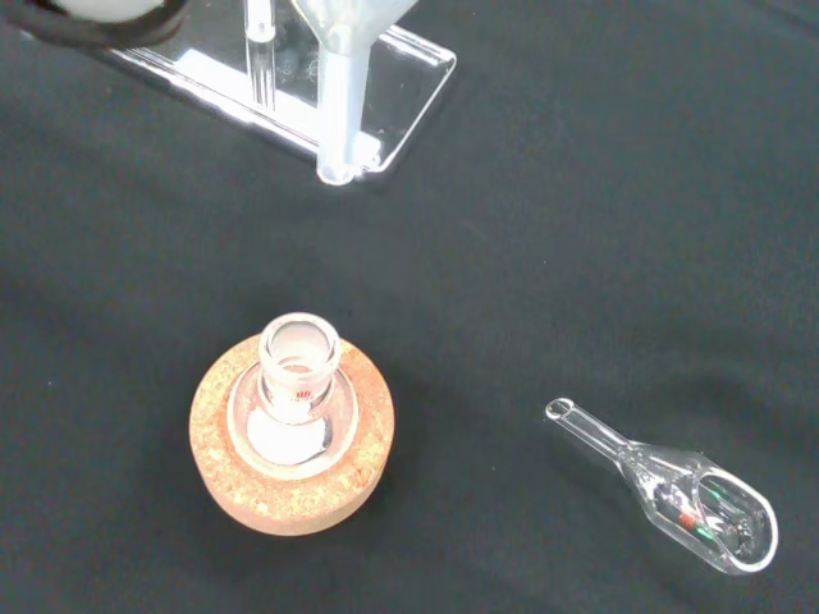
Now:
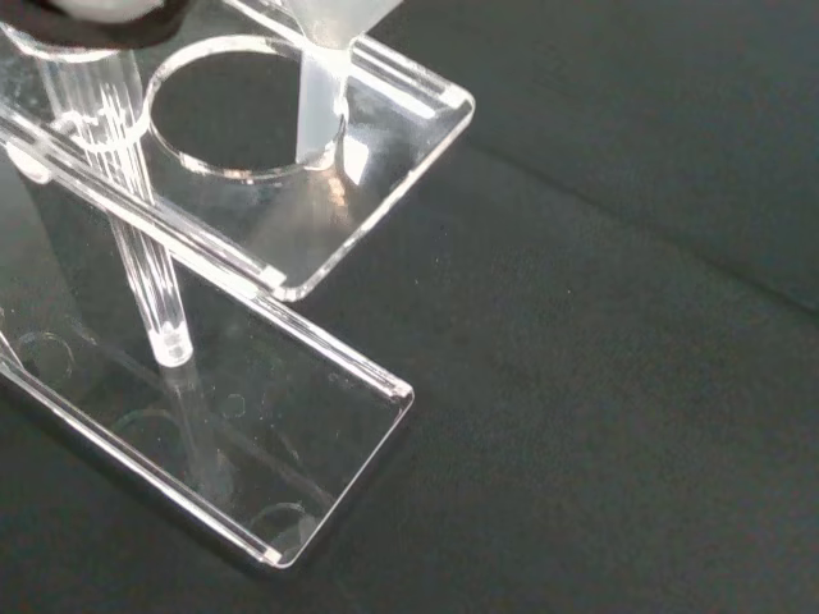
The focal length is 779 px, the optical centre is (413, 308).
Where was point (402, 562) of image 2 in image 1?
[464, 169]
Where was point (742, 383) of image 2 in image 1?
[706, 49]
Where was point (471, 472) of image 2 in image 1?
[507, 112]
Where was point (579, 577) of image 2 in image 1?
[596, 174]
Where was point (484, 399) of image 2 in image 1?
[509, 65]
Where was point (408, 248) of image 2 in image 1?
out of view
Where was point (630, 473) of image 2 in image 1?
[627, 109]
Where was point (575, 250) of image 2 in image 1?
out of view
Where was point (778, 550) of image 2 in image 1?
[741, 153]
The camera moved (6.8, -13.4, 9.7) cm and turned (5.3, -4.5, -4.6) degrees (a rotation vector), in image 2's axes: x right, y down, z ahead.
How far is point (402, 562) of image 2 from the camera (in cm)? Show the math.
Same point in image 1: (464, 169)
Lens distortion: small
Corrected for the turn = (464, 169) rotated by (-5.3, 4.5, 4.6) degrees = (533, 248)
Disparity in y = 248 - 562 = -314 px
Pixels from centre = 248 - 308 = -60 px
Depth = (focal length × move down - pixels from centre × move ahead) / disparity = (779 × (-13.4) - (-60) × 9.7) / (-314) = (-10438.6 - (-582)) / (-314) = -9856.6 / (-314) = 31.4 cm
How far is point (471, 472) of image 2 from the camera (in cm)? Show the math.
Same point in image 1: (507, 112)
Lens distortion: small
Corrected for the turn = (507, 112) rotated by (-5.3, 4.5, 4.6) degrees = (580, 195)
Disparity in y = 195 - 472 = -277 px
Pixels from centre = 195 - 308 = -113 px
Depth = (focal length × move down - pixels from centre × move ahead) / disparity = (779 × (-13.4) - (-113) × 9.7) / (-277) = (-10438.6 - (-1096.1)) / (-277) = -9342.5 / (-277) = 33.7 cm
